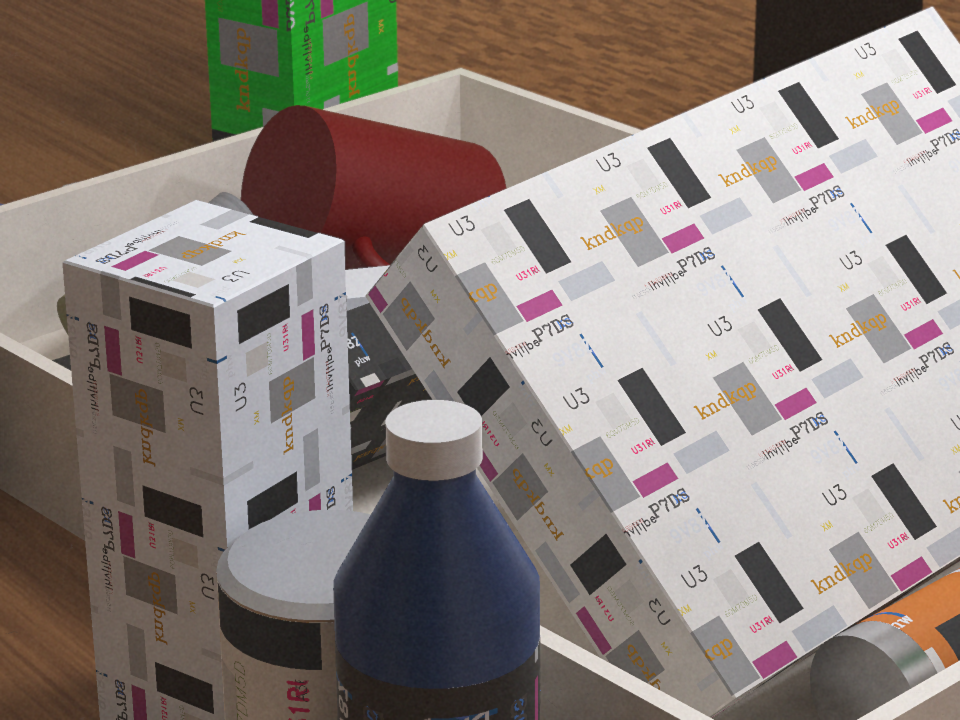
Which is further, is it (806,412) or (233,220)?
(806,412)

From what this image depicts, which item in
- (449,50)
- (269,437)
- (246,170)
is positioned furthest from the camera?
(449,50)

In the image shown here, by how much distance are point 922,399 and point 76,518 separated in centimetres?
36.9

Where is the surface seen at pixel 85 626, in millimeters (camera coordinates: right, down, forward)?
(-162, 109, 1069)

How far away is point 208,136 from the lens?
62.94 inches

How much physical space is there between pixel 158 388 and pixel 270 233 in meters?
0.072

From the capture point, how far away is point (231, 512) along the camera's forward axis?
911 millimetres

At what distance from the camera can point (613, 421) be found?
3.165ft

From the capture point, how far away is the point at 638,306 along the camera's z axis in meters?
0.996

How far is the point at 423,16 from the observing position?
4.438 m

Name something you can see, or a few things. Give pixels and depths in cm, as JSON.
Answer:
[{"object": "mug", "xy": [362, 179], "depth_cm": 127.4}]

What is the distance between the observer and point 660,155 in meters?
1.036

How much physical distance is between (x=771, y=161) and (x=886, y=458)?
0.440 feet

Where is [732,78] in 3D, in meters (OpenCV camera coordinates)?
(0.400, -0.446, 4.130)

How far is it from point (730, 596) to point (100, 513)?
0.231 meters

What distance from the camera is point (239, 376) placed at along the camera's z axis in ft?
2.938

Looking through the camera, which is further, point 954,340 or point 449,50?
point 449,50

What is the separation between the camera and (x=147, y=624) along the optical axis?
954mm
